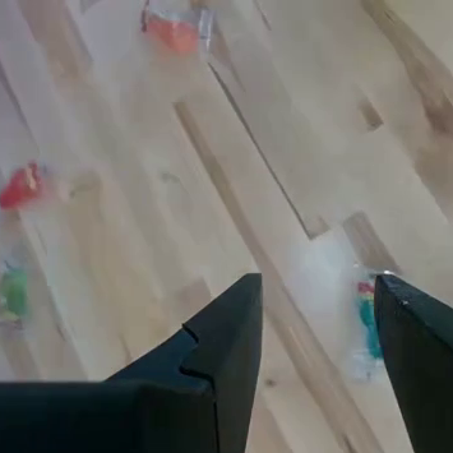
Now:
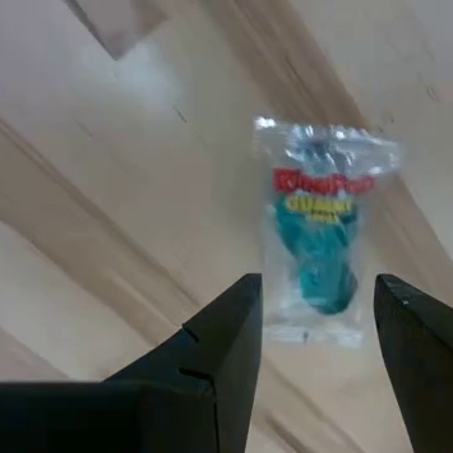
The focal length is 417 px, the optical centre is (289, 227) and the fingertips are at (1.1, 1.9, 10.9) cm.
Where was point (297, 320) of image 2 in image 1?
[364, 364]
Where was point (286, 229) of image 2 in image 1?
[363, 309]
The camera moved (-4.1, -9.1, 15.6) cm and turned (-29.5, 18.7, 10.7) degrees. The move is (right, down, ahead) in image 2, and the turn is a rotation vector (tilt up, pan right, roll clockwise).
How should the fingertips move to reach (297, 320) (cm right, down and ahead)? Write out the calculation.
In image 1: (364, 364)
Lens distortion: small
Corrected for the turn = (364, 364) rotated by (29.5, -18.7, -10.7) degrees = (227, 140)
Shift in y = 140 − 320 = -180 px
Pixels from centre = 140 − 227 = -87 px
Depth = (focal length × move down − pixels from centre × move ahead) / shift = (417 × (-9.1) − (-87) × 15.6) / (-180) = (-3794.7 − (-1357.2)) / (-180) = -2437.5 / (-180) = 13.5 cm
Right of the camera = (x − centre x) × depth / focal length = (297 − 289) × 13.5 / 417 = 0.3 cm
Down from the camera = (y − centre y) × depth / focal length = (320 − 227) × 13.5 / 417 = 3.0 cm
From the fingertips = (right, down, depth) − fingertips = (0.3, 3.0, 13.5) − (1.1, 1.9, 10.9) = (-0.8, 1.1, 2.6) cm
Would the fingertips close on that exact spot? no
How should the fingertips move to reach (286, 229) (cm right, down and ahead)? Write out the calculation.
In image 1: (363, 309)
Lens distortion: small
Corrected for the turn = (363, 309) rotated by (29.5, -18.7, -10.7) degrees = (217, 85)
Shift in y = 85 − 229 = -144 px
Pixels from centre = 85 − 227 = -142 px
Depth = (focal length × move down − pixels from centre × move ahead) / shift = (417 × (-9.1) − (-142) × 15.6) / (-144) = (-3794.7 − (-2215.2)) / (-144) = -1579.5 / (-144) = 11.0 cm
Right of the camera = (x − centre x) × depth / focal length = (286 − 289) × 11.0 / 417 = -0.1 cm
Down from the camera = (y − centre y) × depth / focal length = (229 − 227) × 11.0 / 417 = 0.1 cm
From the fingertips = (right, down, depth) − fingertips = (-0.1, 0.1, 11.0) − (1.1, 1.9, 10.9) = (-1.2, -1.8, 0.1) cm
Would the fingertips close on that exact spot? maybe
